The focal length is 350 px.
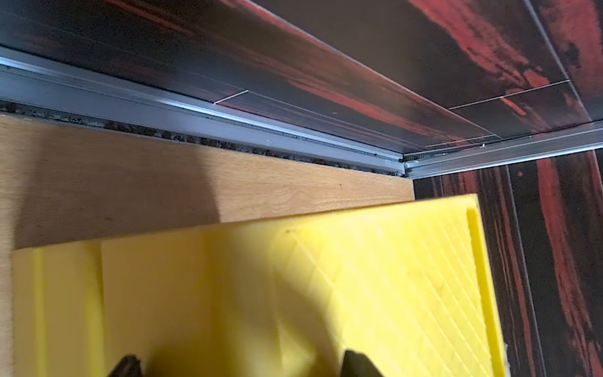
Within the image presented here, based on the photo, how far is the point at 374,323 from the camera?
106mm

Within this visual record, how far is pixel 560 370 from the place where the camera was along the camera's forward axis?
64.2cm

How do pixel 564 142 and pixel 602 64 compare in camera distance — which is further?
pixel 564 142

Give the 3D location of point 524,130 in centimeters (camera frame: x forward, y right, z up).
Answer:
(61.0, 33.2, 8.6)

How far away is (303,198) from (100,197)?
26.2 cm

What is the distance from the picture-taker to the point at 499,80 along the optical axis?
37.2cm

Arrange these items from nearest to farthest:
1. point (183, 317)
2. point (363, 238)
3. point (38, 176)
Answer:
point (183, 317) → point (363, 238) → point (38, 176)

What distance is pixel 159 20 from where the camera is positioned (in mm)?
205

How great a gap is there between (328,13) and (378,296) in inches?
6.77

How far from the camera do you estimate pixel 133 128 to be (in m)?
0.291

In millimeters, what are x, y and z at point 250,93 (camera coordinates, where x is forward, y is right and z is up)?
(348, -53, 90)

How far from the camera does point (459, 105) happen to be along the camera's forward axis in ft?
1.465

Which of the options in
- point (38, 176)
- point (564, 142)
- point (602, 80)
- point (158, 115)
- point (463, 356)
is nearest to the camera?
point (463, 356)

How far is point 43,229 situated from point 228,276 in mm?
225

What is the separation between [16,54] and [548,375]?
0.814 metres

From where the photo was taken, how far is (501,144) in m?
0.670

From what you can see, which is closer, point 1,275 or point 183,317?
point 183,317

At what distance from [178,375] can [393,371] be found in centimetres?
6.4

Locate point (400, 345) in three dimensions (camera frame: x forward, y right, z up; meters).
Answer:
(0.117, 0.029, -0.045)

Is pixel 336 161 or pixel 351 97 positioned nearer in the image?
pixel 351 97

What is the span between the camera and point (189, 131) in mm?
341

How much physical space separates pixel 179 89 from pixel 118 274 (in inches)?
10.29

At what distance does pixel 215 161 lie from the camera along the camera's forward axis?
35.3 centimetres
